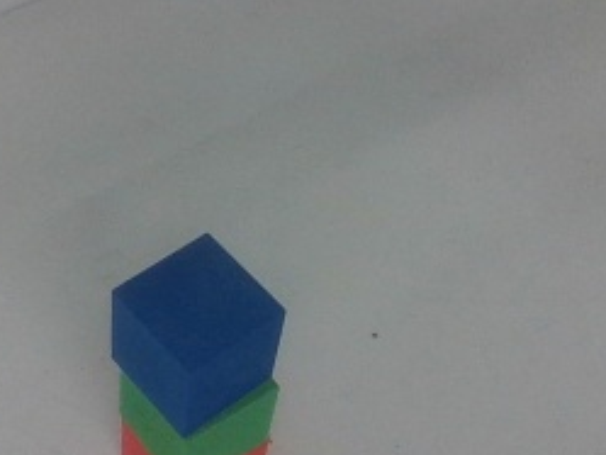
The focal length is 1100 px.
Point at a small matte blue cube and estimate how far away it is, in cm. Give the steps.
Pixel: (195, 312)
Edges: (137, 383), (251, 280)
Span in pixels = √((251 − 137)² + (383 − 280)²) = 154 px
Physical span ≈ 6.5 cm
Depth = focal length × physical span ÷ span in pixels = 1100 × 6.5 ÷ 154 = 46.4 cm
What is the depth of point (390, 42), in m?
0.775
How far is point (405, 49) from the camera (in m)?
0.772
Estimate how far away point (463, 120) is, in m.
0.729
